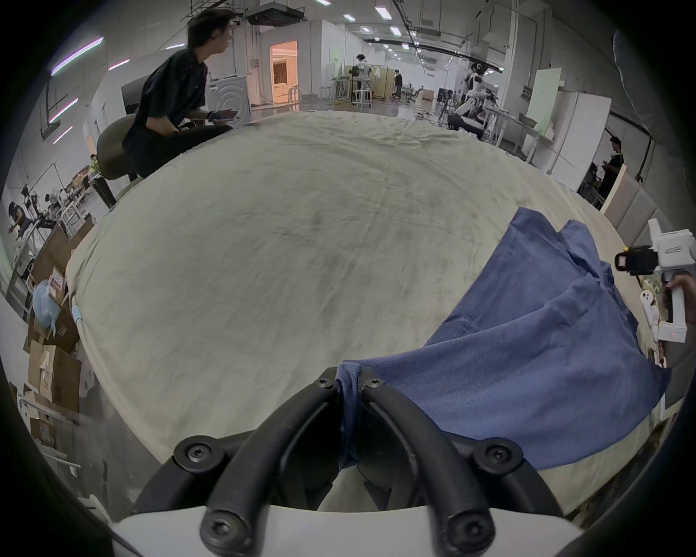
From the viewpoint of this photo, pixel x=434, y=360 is 12.4 cm away.
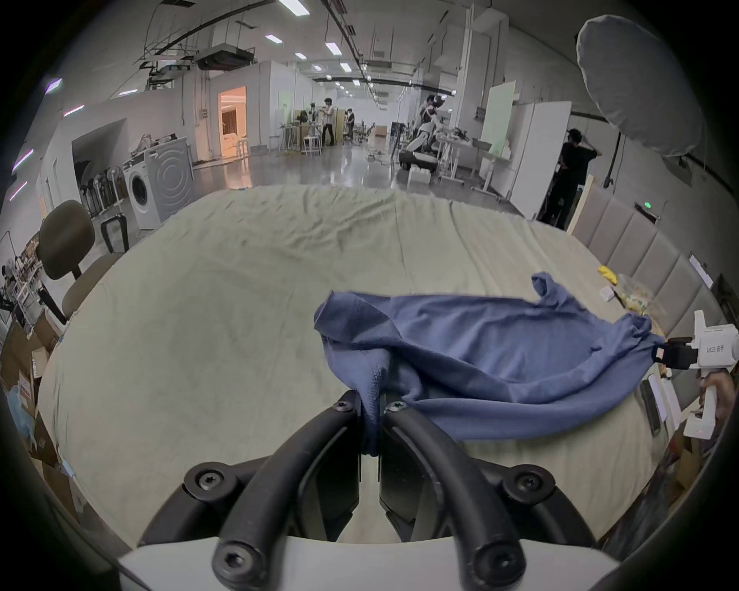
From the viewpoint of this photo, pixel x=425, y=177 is 292.7 cm away.
